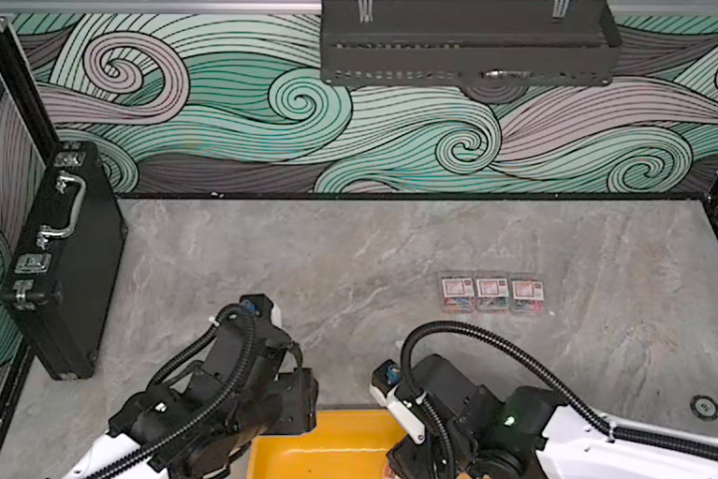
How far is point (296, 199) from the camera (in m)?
1.24
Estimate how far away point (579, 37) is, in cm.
96.1
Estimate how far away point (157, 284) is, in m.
1.11
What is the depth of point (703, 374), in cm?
100.6
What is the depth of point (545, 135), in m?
1.19
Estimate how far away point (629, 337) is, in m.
1.05
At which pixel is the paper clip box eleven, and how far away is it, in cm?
(457, 292), 106.7 cm
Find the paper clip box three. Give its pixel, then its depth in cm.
(492, 293), 107.4 cm
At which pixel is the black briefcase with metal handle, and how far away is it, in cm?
(60, 286), 86.6 cm
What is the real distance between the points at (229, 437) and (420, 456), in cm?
25.3
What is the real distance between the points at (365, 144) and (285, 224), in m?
0.20
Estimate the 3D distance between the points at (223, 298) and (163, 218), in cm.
21.6
